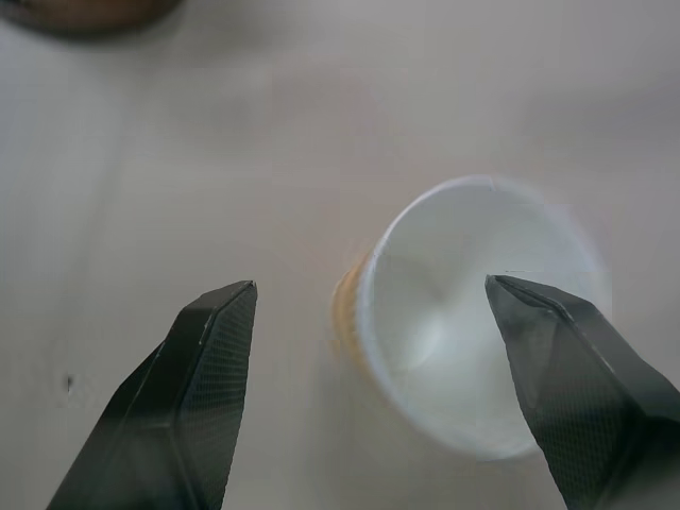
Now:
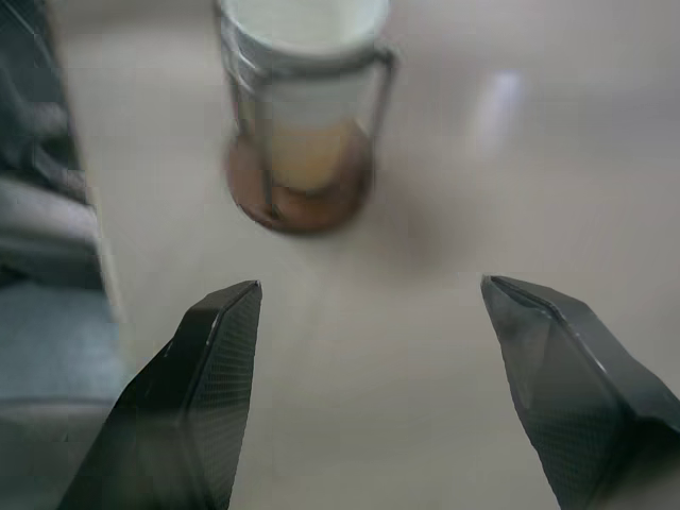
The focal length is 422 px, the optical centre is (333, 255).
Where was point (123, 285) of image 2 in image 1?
out of view
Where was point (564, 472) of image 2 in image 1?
on the gripper
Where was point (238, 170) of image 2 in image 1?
out of view
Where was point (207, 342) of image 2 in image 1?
on the gripper
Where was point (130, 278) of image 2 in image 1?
out of view
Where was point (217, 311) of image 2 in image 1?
on the gripper
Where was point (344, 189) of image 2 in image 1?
out of view
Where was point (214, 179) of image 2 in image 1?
out of view
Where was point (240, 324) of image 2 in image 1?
on the gripper
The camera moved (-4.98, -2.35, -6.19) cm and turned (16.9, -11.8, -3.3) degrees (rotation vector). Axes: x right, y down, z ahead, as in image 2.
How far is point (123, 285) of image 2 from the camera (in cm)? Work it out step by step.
Same point in image 1: out of view, so can't triangulate
Depth ≈ 25.1 cm
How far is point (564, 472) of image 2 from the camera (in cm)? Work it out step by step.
Same point in image 1: it moves with the camera, so can't triangulate
Depth ≈ 7.0 cm
